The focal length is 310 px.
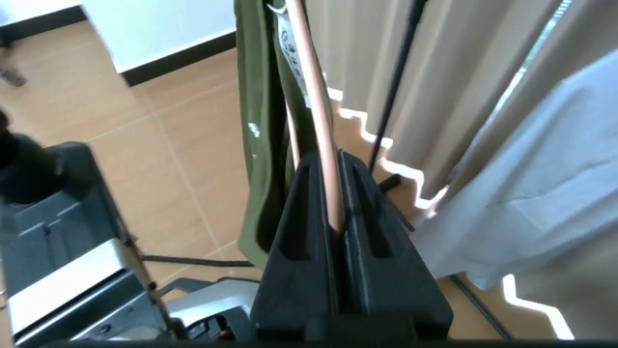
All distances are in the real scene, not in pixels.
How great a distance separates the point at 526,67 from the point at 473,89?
0.120 m

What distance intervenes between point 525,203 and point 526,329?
760 mm

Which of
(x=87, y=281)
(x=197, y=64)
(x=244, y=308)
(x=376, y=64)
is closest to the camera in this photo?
(x=87, y=281)

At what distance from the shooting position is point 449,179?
3.668ft

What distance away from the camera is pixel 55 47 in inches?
70.03

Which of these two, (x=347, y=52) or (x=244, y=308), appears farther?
(x=347, y=52)

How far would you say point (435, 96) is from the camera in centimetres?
90.8

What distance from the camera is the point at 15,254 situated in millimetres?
403

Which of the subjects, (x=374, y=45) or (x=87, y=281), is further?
(x=374, y=45)

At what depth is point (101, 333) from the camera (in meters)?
0.379

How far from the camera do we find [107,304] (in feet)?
1.266

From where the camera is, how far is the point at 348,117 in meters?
1.411

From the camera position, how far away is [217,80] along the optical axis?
1.548 meters

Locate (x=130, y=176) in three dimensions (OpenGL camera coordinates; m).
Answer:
(-0.740, -0.001, -1.300)

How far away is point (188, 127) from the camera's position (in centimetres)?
141.2

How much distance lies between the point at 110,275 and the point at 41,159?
0.186 m

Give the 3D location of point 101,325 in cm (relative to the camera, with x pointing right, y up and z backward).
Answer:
(-25.5, -18.4, -38.3)

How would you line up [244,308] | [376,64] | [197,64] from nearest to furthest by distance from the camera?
[244,308] → [376,64] → [197,64]

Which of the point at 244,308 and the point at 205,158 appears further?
the point at 205,158

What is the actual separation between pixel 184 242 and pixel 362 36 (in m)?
0.949

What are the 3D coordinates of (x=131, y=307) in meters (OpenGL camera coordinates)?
(-0.223, -0.166, -0.393)

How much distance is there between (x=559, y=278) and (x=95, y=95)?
204.8cm

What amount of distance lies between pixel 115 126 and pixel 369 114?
1.159 metres
